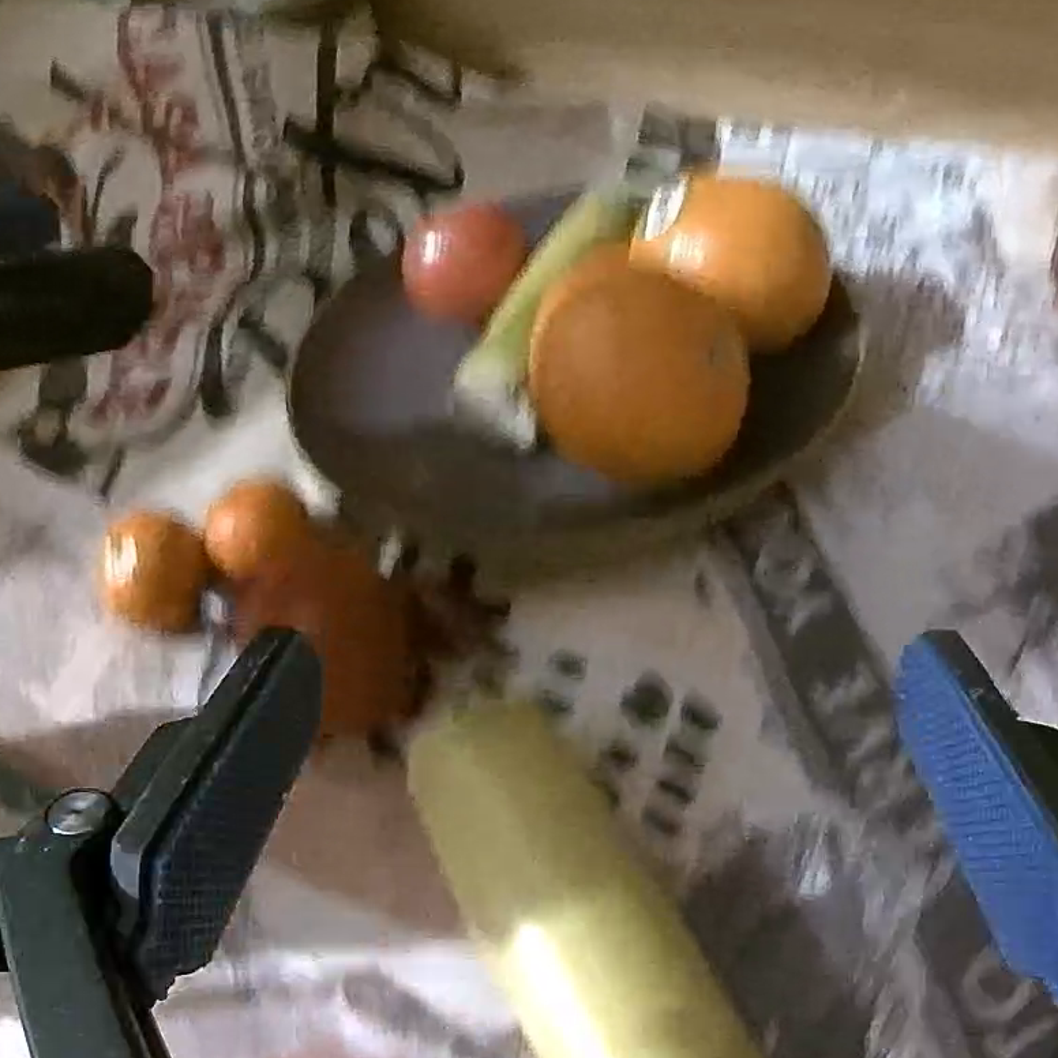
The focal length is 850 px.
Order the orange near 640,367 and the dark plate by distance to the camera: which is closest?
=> The orange
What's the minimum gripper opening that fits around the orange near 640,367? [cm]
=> About 5.6 cm
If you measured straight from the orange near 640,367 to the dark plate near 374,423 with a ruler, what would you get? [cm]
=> About 10.6 cm
